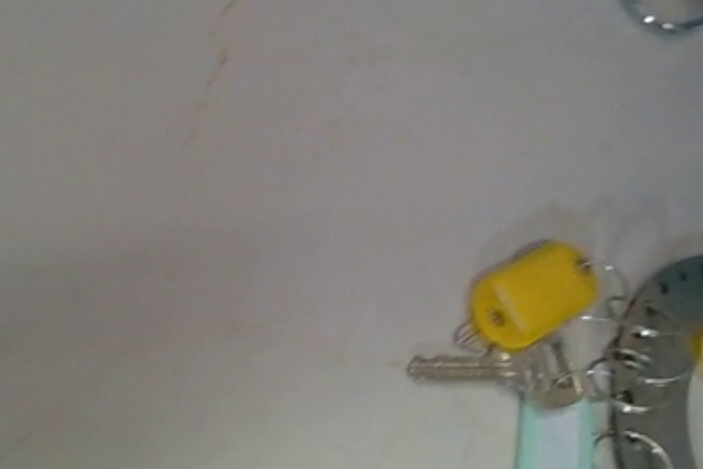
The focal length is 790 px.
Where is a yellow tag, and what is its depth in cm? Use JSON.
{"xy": [525, 299], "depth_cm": 22.1}
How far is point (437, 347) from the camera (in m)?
0.212
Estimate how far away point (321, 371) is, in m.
0.196
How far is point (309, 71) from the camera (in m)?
0.235
